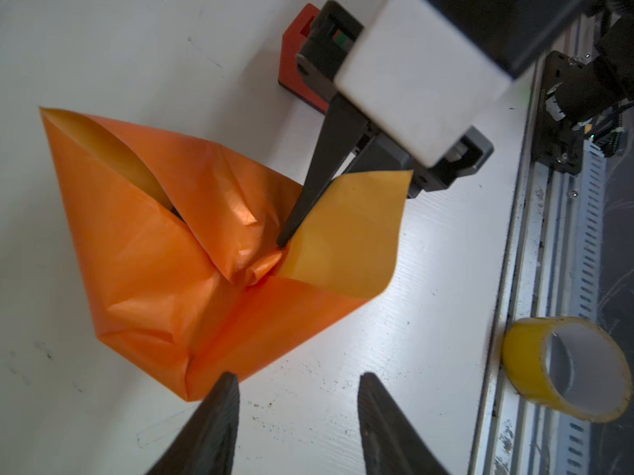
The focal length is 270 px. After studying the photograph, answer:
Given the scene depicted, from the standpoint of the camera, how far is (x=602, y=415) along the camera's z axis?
10.67 inches

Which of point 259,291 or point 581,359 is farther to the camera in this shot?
point 581,359

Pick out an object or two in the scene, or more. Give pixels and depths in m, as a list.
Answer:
- yellow tape roll (566, 370): 0.332 m

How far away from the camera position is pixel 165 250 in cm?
12.4

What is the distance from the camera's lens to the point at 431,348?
0.31 meters

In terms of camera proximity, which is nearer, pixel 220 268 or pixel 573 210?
pixel 220 268

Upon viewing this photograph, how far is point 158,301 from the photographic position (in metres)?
0.13

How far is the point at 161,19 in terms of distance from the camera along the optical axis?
335 millimetres

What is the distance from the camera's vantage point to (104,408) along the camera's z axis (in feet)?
0.76

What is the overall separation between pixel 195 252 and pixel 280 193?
0.07m

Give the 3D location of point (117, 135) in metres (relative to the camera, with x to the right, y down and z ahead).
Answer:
(-0.079, -0.038, 0.100)

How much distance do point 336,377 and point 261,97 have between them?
325 millimetres

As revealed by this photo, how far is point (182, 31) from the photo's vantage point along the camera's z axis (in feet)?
1.10

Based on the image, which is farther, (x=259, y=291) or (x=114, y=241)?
(x=259, y=291)

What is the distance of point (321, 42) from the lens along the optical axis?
0.434ft

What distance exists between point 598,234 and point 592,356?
17.8 centimetres

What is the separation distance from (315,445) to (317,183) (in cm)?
25.0

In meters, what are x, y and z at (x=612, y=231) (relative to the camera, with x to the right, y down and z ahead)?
(0.414, -0.008, 0.404)
